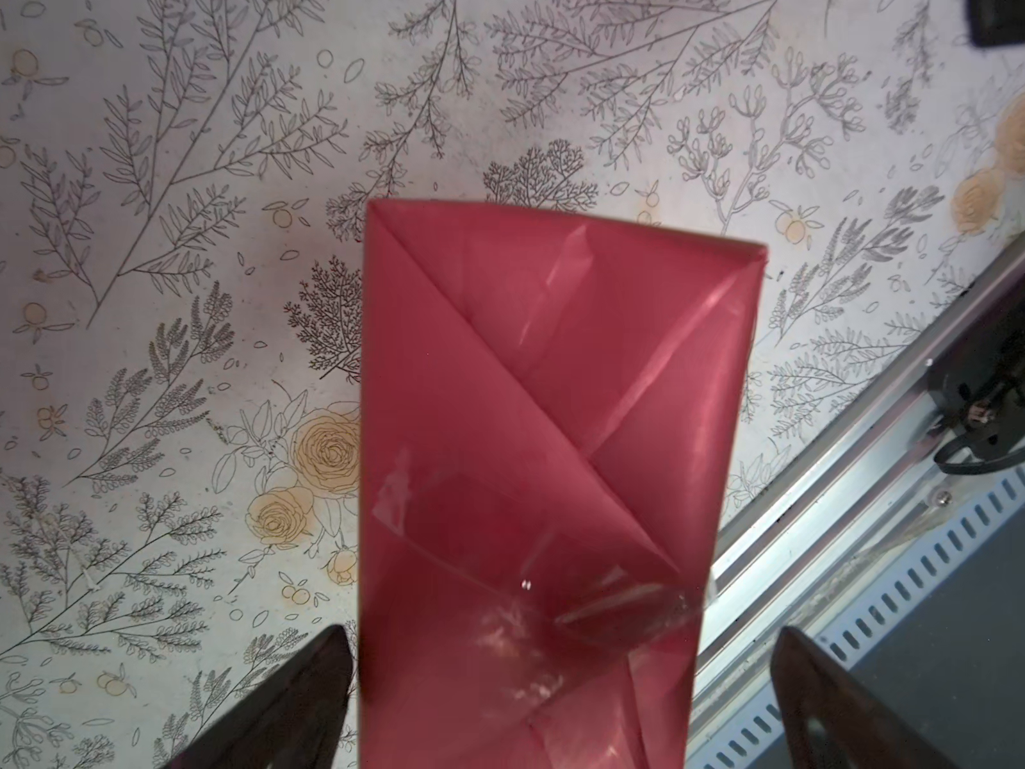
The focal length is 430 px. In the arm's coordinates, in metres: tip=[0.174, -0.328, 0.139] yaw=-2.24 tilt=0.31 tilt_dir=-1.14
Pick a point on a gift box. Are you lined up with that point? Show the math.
Gift box: at (558, 334)
Going straight down, the gripper lands at: (559, 653)
Gap right in the image ≈ -0.002 m
Gap up in the image ≈ 0.065 m
Image right, in the arm's axes = (cos(yaw), sin(yaw)) = (cos(-2.24), sin(-2.24)) = (-0.620, -0.784)
Image up, in the arm's axes = (-sin(yaw), cos(yaw)) = (0.784, -0.620)
Move = gap right × image right + gap up × image up = -0.002 × (-0.620, -0.784) + 0.065 × (0.784, -0.620) = (0.052, -0.039) m
Target = tip + move = (0.174, -0.328) + (0.052, -0.039) = (0.226, -0.367) m
Distance to move = √(0.052² + (-0.039)²) = 0.065 m
Lined up (within 0.02 m)? 0.065 ≥ 0.02, so no
